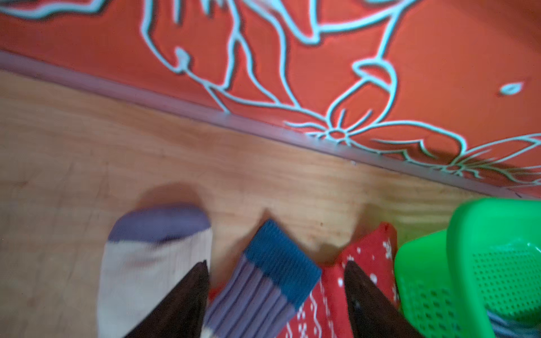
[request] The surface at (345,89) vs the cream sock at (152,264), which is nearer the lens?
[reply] The cream sock at (152,264)
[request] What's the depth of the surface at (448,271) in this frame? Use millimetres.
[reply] 153 mm
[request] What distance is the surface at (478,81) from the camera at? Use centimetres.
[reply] 18.2 cm
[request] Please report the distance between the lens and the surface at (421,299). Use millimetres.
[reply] 175 mm
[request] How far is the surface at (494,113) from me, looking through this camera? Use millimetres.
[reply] 215 mm
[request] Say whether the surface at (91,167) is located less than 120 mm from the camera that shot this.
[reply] No
